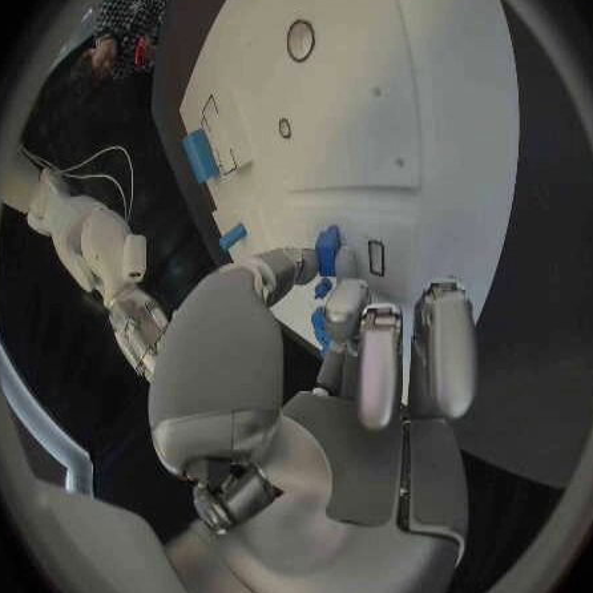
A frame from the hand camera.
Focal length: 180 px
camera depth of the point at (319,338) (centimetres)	23.3
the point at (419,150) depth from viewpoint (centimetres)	6.4
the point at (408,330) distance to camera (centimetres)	13.3
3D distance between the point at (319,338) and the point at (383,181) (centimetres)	17.8
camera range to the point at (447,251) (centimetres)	8.1
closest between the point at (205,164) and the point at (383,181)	point at (383,181)
